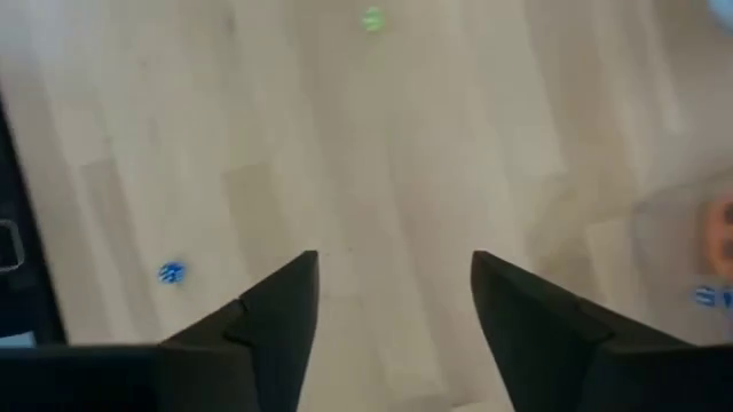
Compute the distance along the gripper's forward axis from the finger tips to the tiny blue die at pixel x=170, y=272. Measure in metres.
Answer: 0.197 metres
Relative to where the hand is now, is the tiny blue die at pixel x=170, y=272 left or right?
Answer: left
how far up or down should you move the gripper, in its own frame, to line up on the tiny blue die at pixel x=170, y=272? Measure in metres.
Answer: down 0.119 metres
